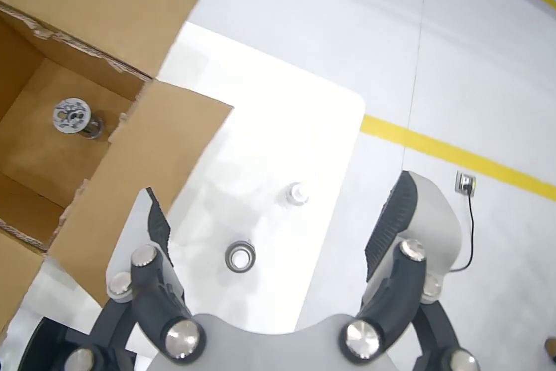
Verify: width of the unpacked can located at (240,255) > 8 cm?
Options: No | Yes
No
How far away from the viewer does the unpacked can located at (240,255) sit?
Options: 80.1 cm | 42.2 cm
42.2 cm
